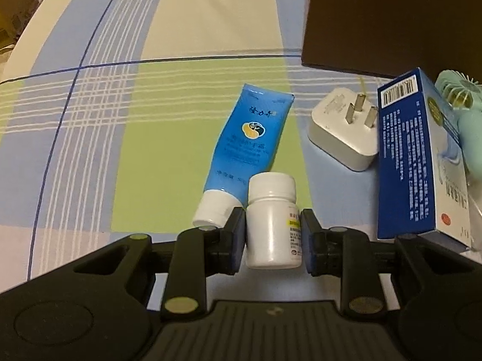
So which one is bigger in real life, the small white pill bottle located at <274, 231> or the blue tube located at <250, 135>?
blue tube
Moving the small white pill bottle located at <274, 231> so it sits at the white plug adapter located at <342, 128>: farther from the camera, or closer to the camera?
farther
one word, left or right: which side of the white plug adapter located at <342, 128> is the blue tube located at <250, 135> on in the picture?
left
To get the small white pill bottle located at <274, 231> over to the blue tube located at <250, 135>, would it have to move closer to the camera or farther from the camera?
farther
